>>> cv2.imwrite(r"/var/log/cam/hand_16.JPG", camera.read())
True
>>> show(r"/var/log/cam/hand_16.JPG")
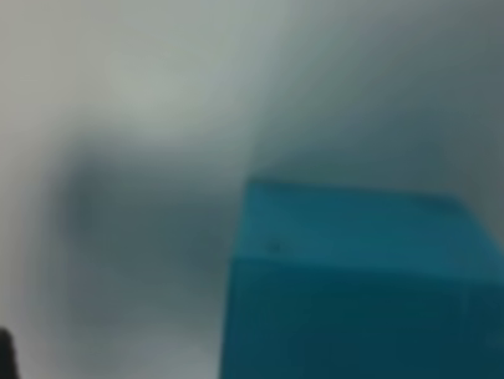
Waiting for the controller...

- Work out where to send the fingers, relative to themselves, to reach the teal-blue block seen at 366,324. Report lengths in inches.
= 0.3 right, 0.6 up and 0.5 back
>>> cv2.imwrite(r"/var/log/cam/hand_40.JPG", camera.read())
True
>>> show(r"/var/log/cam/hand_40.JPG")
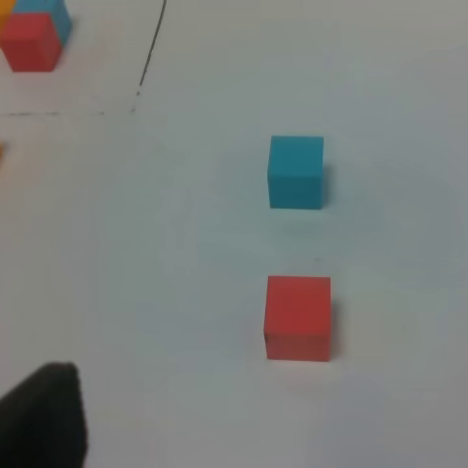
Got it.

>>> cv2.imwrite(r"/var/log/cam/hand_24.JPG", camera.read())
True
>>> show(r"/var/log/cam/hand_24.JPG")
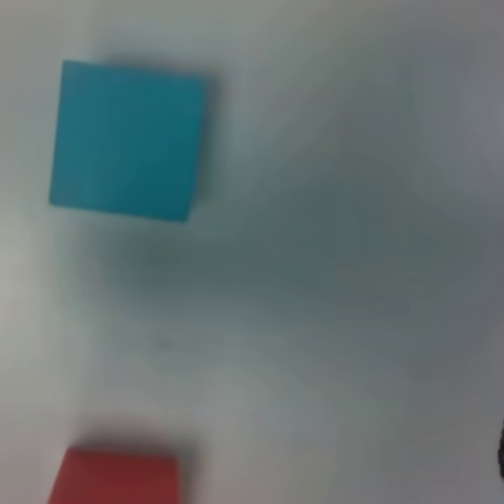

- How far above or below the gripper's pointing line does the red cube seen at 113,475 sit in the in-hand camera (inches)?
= 3.1 down
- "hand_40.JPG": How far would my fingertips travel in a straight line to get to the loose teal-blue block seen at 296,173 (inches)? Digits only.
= 12.6
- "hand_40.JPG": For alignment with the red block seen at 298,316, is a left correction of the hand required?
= no
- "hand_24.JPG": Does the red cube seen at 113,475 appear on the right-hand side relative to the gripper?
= no
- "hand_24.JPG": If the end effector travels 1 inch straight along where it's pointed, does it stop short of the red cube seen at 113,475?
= yes
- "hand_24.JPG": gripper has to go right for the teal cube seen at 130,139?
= no
